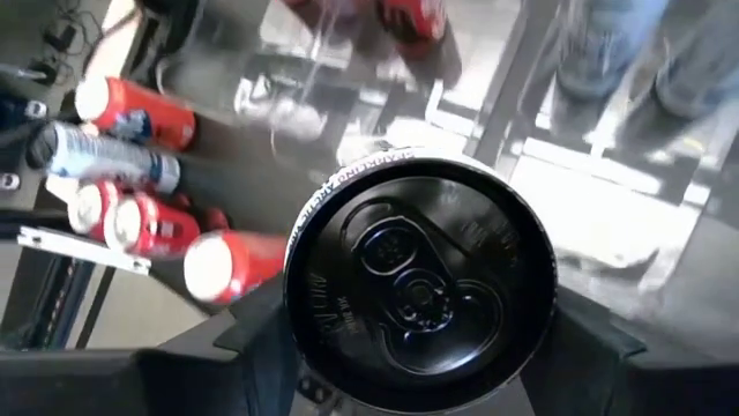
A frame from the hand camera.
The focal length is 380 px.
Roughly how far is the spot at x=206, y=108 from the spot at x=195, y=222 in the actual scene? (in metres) 0.188 m
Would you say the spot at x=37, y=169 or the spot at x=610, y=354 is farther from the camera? the spot at x=37, y=169
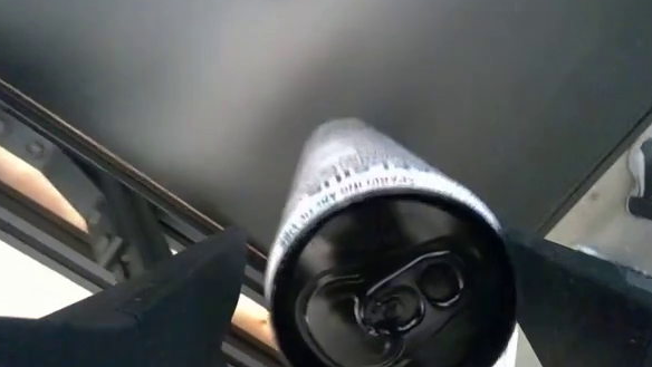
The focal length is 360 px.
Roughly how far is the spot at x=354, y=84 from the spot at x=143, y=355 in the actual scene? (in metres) 0.187 m
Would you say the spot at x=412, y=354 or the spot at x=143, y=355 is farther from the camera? the spot at x=412, y=354
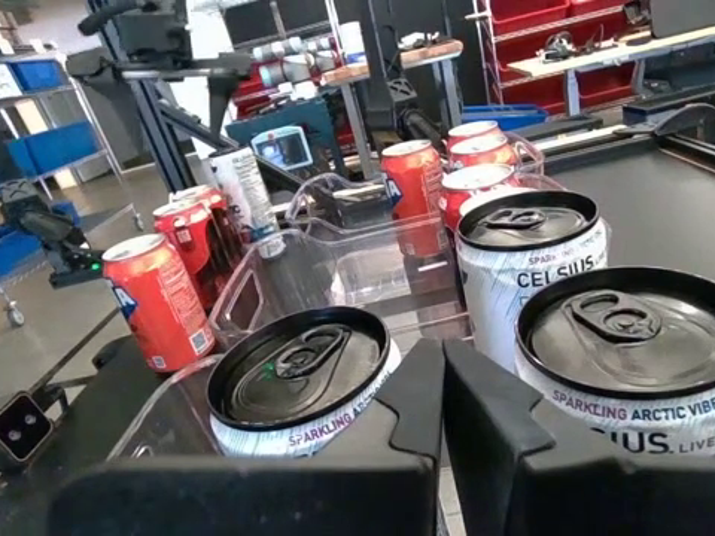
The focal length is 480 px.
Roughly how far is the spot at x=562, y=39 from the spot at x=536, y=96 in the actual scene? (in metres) 0.584 m
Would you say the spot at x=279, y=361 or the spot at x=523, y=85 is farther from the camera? the spot at x=523, y=85
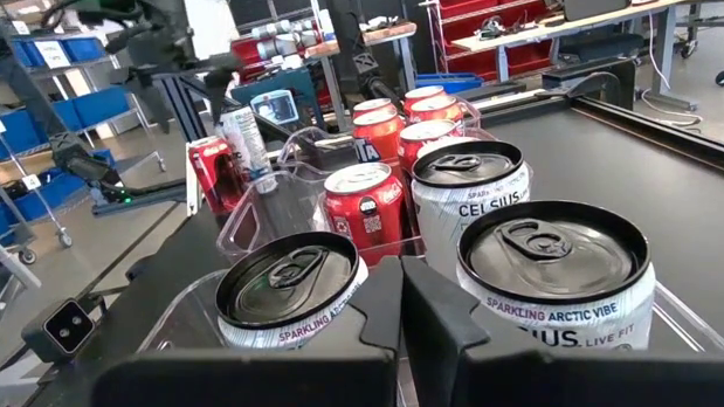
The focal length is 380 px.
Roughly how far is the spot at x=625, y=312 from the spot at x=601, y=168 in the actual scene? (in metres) 0.470 m
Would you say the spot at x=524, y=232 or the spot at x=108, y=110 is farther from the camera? the spot at x=108, y=110
